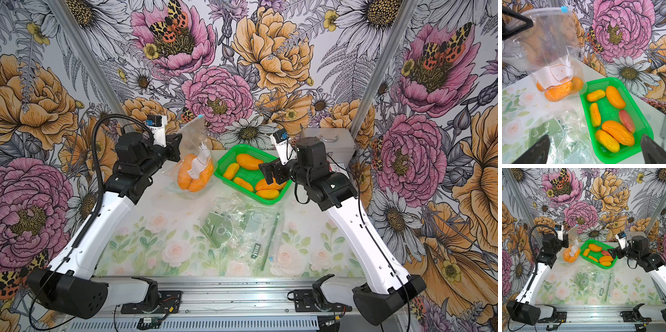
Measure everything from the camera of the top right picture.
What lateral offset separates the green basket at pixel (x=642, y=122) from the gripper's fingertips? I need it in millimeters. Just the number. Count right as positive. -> +220
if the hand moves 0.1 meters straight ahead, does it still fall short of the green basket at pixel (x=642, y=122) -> Yes.
